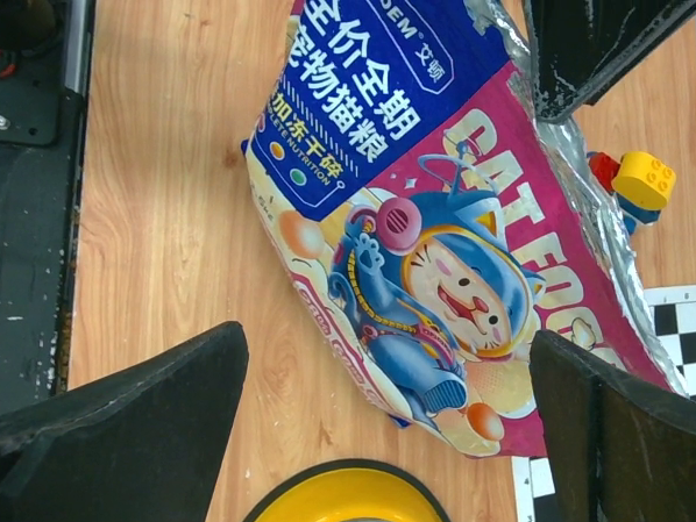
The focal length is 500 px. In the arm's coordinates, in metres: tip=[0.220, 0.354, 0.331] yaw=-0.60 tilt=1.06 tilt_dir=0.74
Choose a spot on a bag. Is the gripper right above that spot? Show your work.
Bag: pixel (440, 214)
Where the gripper would land: (268, 344)
Gap right in the image ≈ 0.061 m
Gap up in the image ≈ 0.066 m
Image right, in the arm's axes = (cos(yaw), sin(yaw)) = (cos(-0.60), sin(-0.60)) = (0.825, -0.565)
Image up, in the arm's axes = (-sin(yaw), cos(yaw)) = (0.565, 0.825)
Move = gap right × image right + gap up × image up = 0.061 × (0.825, -0.565) + 0.066 × (0.565, 0.825) = (0.088, 0.020) m
Goal = tip + move = (0.220, 0.354) + (0.088, 0.020) = (0.308, 0.374) m
Length of the move = √(0.088² + 0.020²) = 0.090 m
Lined up (within 0.02 m)? 0.090 ≥ 0.02, so no
